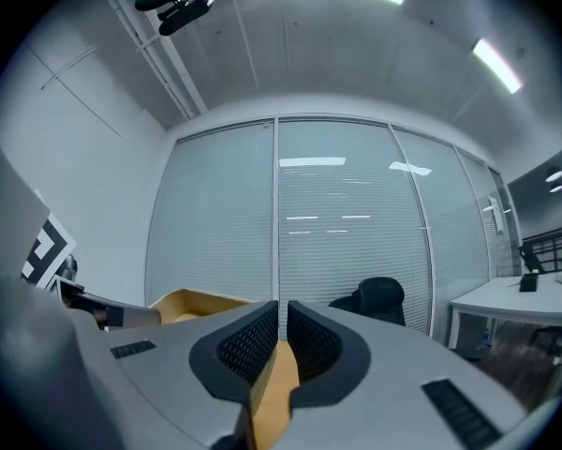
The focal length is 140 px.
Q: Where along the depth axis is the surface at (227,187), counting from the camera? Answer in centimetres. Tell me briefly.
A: Looks like 94.8 centimeters.
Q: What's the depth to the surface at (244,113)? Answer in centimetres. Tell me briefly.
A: That's 115.4 centimeters.
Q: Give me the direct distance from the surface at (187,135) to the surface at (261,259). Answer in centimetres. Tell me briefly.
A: My estimate is 141.2 centimeters.
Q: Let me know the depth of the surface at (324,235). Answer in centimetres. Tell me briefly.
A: Around 80.2 centimeters.
